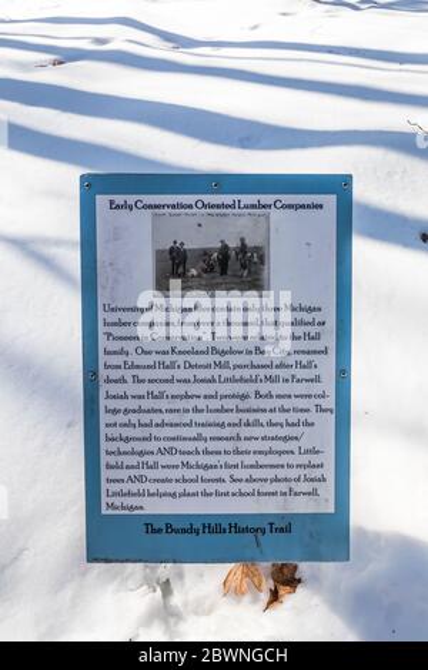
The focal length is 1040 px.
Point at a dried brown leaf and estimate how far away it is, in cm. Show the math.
Position in the image: (281, 583)
Opposite edges: (264, 610), (291, 563)
Apparent size = √((291 - 264)² + (610 - 563)²) = 54 px
Actual size ≈ 6.0 cm
Distance = focal length × actual size / apparent size = 1040 × 6.0 / 54 = 115.6 cm
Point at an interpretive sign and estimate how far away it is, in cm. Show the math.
Position in the image: (216, 365)
Opposite edges: (213, 177), (218, 559)
Apparent size = √((218 - 213)² + (559 - 177)²) = 382 px
Actual size ≈ 42.0 cm
Distance = focal length × actual size / apparent size = 1040 × 42.0 / 382 = 114.3 cm
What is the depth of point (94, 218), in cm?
114.0
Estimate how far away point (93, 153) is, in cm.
123.4
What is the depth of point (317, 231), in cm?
113.7
